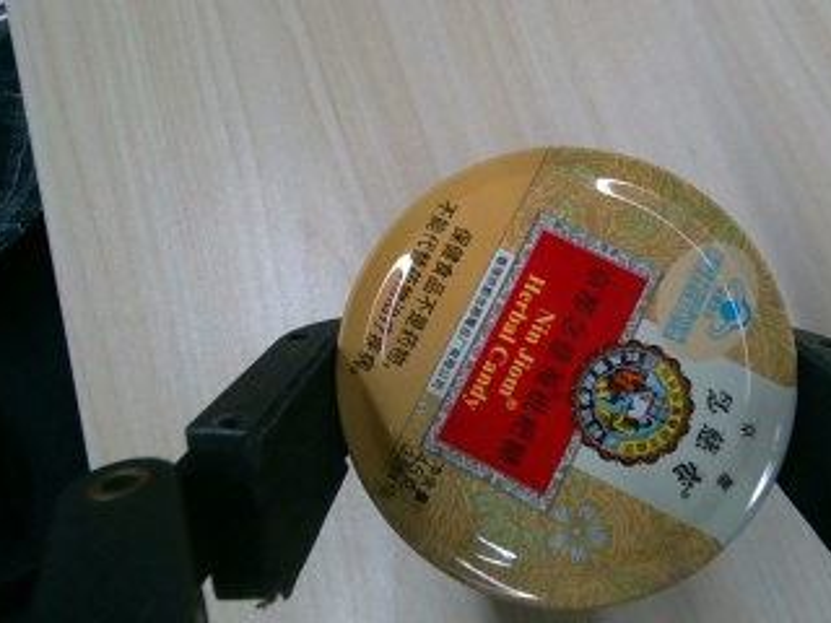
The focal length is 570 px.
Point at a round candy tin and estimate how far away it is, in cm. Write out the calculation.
Position in the image: (570, 356)
Edge pixels: (338, 377), (793, 377)
Span in pixels = 793 - 338 = 455 px
Real span ≈ 6.7 cm
Depth = focal length × real span / span in pixels = 570 × 6.7 / 455 = 8.4 cm
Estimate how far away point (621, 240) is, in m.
0.082
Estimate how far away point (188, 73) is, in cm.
16.1
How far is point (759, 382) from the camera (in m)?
0.080
